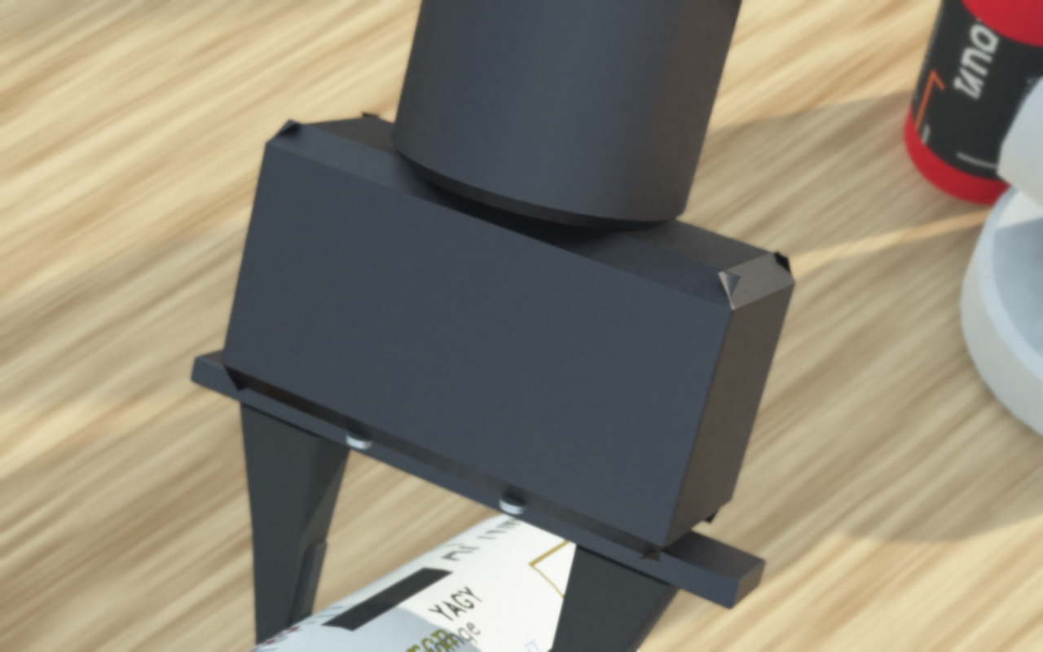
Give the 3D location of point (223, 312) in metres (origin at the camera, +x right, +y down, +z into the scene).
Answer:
(-0.104, -0.005, 0.651)

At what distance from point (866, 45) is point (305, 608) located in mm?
413

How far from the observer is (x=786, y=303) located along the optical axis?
345mm

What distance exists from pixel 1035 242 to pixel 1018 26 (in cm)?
7.5

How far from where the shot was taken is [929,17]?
2.380 ft

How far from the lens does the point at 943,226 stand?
67.3cm

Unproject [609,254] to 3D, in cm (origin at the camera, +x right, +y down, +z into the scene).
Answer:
(1.5, -1.2, 32.5)

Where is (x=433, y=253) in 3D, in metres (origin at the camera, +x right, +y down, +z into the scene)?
(-0.016, -0.013, 0.339)

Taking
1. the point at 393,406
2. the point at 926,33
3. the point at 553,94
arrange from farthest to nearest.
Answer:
the point at 926,33 → the point at 393,406 → the point at 553,94

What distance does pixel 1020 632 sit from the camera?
0.591 m

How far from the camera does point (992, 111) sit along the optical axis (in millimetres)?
636

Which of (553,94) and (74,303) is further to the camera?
(74,303)

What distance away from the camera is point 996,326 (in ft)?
2.015

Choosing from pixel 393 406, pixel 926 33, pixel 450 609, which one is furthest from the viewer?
pixel 926 33

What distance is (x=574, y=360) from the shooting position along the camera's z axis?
33.0cm

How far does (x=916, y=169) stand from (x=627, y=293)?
1.275 feet

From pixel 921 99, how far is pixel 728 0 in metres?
0.359

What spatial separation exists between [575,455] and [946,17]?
349 millimetres

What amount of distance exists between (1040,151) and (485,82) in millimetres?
292

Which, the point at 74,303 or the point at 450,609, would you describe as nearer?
the point at 450,609

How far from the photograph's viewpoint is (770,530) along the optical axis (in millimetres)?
608

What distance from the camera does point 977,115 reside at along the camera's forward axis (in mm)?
640
